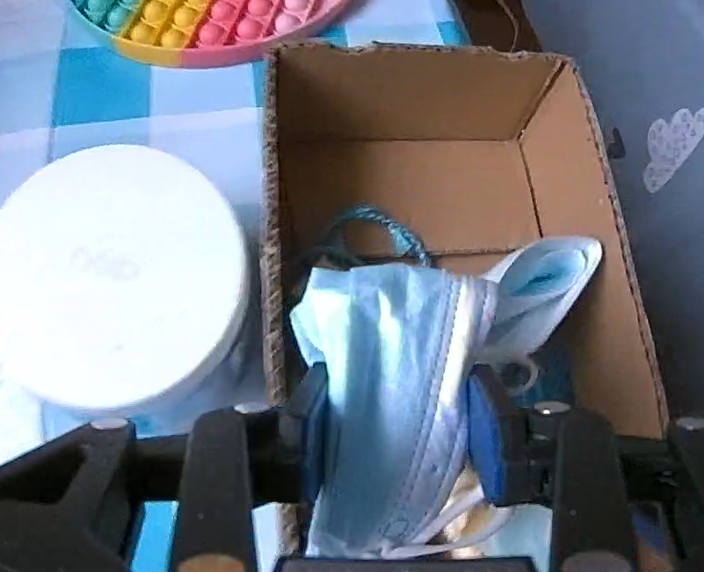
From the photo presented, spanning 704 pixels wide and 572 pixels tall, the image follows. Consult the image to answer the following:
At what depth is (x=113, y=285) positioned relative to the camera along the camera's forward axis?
21.0 centimetres

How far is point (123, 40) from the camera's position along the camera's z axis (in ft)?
1.07

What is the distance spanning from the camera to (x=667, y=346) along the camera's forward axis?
690 millimetres

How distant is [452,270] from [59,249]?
0.17 m

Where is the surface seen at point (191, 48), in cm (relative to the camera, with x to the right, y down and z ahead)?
(-8.8, -12.5, 32.7)

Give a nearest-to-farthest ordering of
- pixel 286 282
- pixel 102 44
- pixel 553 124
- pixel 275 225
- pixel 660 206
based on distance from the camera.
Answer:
1. pixel 275 225
2. pixel 286 282
3. pixel 553 124
4. pixel 102 44
5. pixel 660 206

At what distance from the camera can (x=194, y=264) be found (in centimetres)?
21.6

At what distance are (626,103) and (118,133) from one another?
62.7cm

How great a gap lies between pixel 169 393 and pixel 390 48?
16.1cm

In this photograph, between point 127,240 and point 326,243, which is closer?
point 127,240

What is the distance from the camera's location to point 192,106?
1.077ft

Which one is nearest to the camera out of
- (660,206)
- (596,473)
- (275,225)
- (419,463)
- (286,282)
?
(596,473)

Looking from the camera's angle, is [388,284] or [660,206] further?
[660,206]

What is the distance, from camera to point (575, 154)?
27.0cm

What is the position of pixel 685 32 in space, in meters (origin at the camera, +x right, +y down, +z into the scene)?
(0.359, -0.269, 0.602)

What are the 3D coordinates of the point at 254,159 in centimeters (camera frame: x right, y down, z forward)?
(-4.9, -6.2, 31.9)

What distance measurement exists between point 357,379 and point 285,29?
259mm

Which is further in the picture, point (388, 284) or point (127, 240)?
point (127, 240)

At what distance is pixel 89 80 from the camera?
0.33 meters

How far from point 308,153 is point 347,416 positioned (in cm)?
19.9

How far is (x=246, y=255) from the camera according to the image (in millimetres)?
220

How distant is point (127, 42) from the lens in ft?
1.07

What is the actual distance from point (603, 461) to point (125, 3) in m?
0.36
